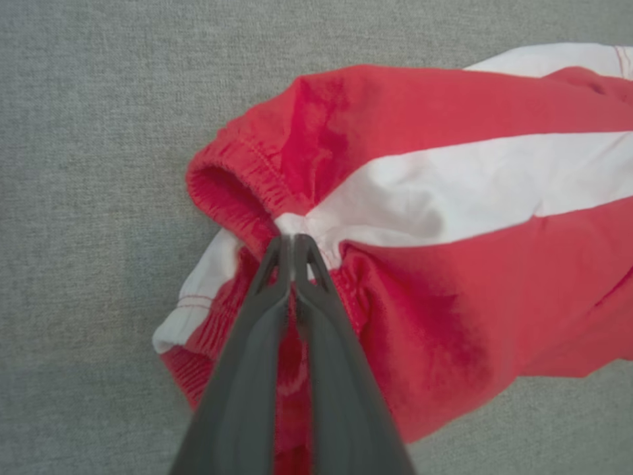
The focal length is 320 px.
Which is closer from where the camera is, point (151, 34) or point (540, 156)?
point (151, 34)

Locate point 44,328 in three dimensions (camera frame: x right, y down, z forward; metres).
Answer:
(-0.105, 0.036, 0.114)

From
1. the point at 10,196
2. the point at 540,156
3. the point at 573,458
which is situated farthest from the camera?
the point at 573,458

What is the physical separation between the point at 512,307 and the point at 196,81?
15.5 centimetres

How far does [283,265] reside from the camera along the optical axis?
90 mm

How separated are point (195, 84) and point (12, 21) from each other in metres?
0.079

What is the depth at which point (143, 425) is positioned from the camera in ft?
0.413

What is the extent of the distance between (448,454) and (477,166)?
0.145 metres

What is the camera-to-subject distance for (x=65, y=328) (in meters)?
0.116

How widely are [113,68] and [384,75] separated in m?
0.110

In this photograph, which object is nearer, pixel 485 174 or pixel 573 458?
pixel 485 174

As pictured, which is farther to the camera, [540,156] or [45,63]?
[540,156]

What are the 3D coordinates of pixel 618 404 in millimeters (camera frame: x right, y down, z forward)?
(190, 105, 214)

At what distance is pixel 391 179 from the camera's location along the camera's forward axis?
115 mm

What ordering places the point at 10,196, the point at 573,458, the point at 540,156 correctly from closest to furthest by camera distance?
the point at 10,196
the point at 540,156
the point at 573,458

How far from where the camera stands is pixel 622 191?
7.03 inches

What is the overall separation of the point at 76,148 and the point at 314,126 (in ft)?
0.313

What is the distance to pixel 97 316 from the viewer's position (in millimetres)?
120

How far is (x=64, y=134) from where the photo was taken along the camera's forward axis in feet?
0.382

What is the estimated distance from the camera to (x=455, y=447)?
0.174 meters

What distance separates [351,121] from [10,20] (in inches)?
5.73

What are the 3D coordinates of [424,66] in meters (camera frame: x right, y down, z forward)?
(0.055, -0.088, 0.169)

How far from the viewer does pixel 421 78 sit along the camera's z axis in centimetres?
12.7
